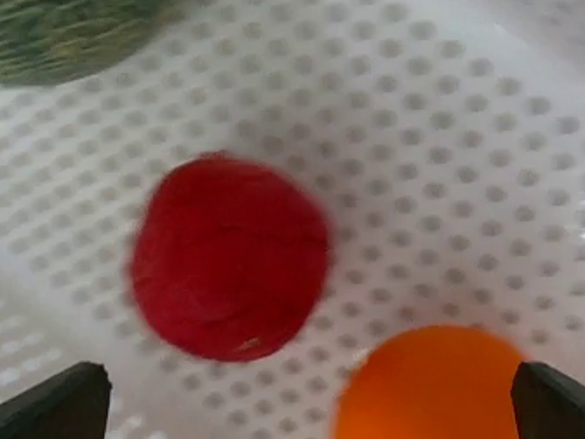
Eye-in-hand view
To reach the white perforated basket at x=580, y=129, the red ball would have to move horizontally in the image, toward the right.
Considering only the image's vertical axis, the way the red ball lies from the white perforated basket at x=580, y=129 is down.
